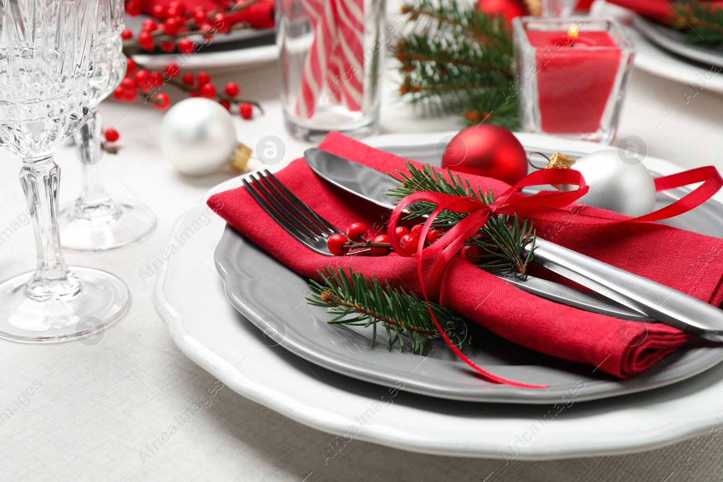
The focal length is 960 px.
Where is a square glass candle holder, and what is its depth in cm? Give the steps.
Location: (572, 76)
Opposite edges: (556, 18), (589, 139)
Apparent size = √((589 − 556)² + (139 − 18)²) = 125 px
Physical size ≈ 8.8 cm
Distance from the camera = focal length × physical size ÷ apparent size = 960 × 8.8 ÷ 125 = 67.6 cm
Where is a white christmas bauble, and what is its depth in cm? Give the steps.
Location: (616, 183)
Opposite edges: (573, 164), (654, 200)
Apparent size = √((654 − 573)² + (200 − 164)²) = 89 px
Physical size ≈ 5.0 cm
Distance from the camera = focal length × physical size ÷ apparent size = 960 × 5.0 ÷ 89 = 53.9 cm
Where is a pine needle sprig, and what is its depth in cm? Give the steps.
Location: (383, 310)
Opposite edges: (309, 284), (466, 337)
Apparent size = √((466 − 309)² + (337 − 284)²) = 166 px
Physical size ≈ 7.8 cm
Distance from the camera = focal length × physical size ÷ apparent size = 960 × 7.8 ÷ 166 = 45.1 cm
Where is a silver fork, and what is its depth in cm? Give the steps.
Location: (291, 212)
Opposite edges: (249, 175), (332, 254)
Apparent size = √((332 − 249)² + (254 − 175)²) = 115 px
Physical size ≈ 6.3 cm
Distance from the camera = focal length × physical size ÷ apparent size = 960 × 6.3 ÷ 115 = 52.6 cm
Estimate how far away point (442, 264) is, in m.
0.468
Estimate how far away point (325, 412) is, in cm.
41.1
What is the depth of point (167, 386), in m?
0.481
